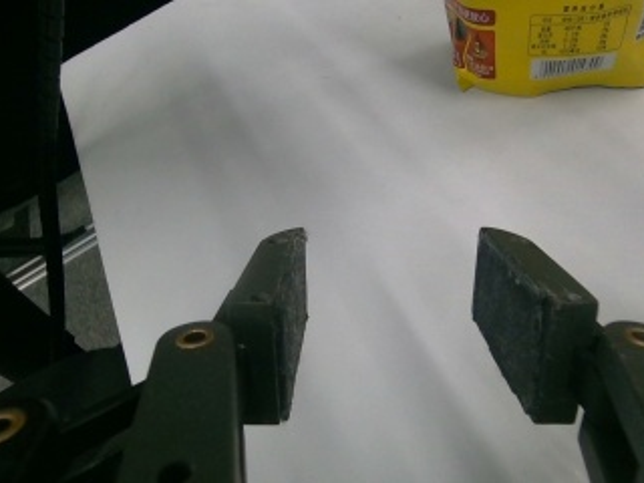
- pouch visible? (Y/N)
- Y.
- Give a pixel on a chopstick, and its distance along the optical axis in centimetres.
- This image doesn't seem to have a chopstick in it.
